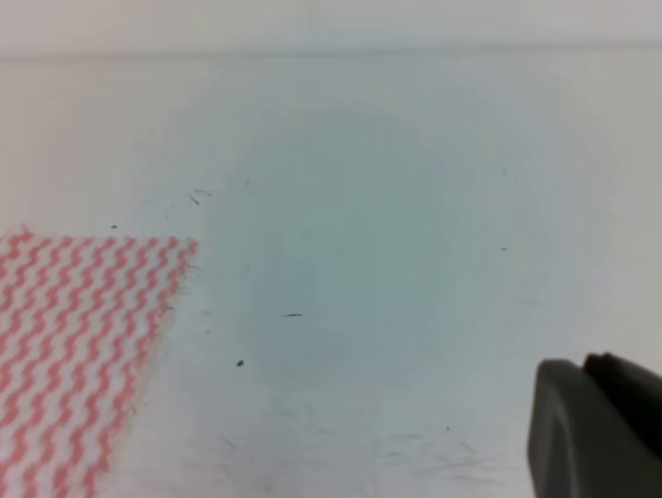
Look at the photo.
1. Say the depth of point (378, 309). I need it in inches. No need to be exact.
15 in, roughly.
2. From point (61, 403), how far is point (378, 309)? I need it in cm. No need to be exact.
They're about 17 cm apart.
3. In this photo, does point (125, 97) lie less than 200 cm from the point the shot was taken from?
Yes
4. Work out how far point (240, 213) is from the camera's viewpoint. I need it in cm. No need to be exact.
Approximately 49 cm.
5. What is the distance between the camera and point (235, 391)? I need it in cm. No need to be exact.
Maybe 34 cm.
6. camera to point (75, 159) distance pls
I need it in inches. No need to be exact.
It's about 22 in away.
